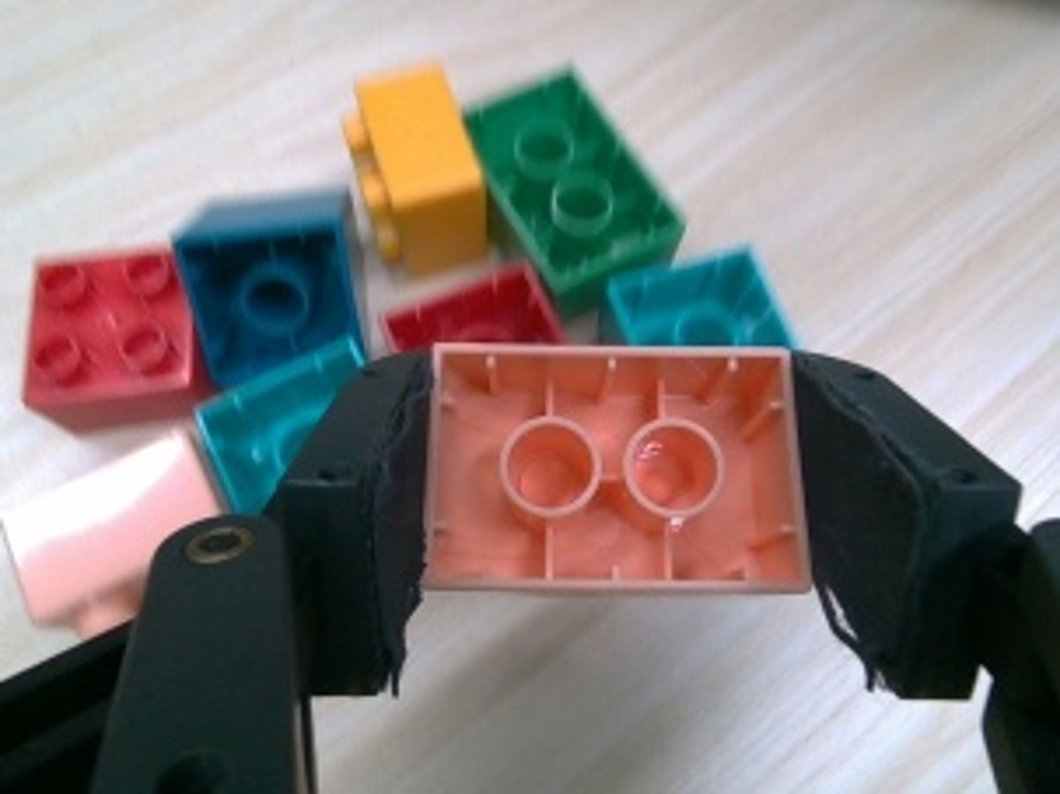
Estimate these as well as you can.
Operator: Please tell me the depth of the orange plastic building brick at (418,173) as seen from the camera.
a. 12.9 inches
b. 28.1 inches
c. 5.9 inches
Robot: c
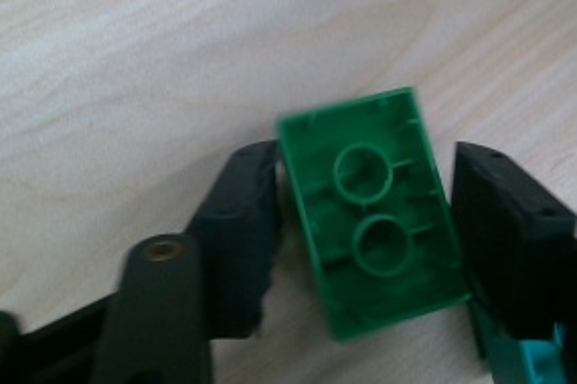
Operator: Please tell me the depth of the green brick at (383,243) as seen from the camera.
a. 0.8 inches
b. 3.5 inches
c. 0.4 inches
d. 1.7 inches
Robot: b
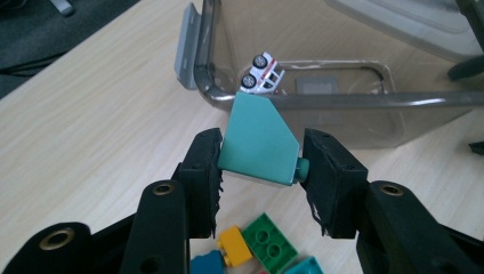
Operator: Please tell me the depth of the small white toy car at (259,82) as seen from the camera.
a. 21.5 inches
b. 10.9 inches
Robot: b
